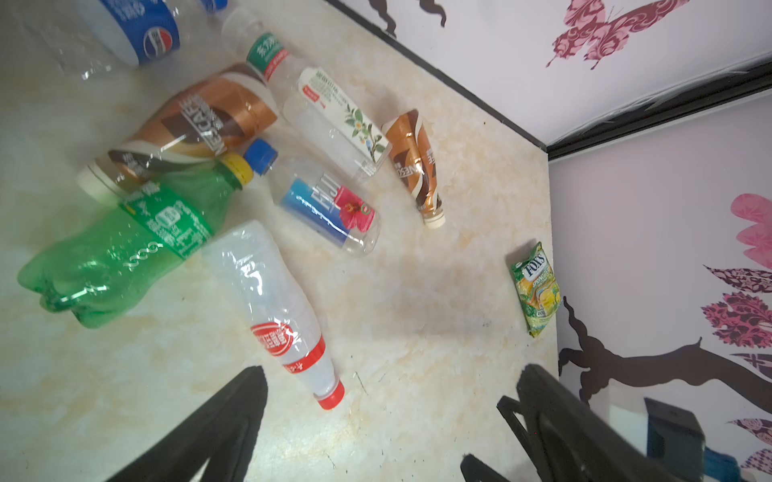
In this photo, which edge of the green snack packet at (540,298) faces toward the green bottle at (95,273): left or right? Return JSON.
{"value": "left"}
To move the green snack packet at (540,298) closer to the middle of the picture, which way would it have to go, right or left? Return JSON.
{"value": "left"}
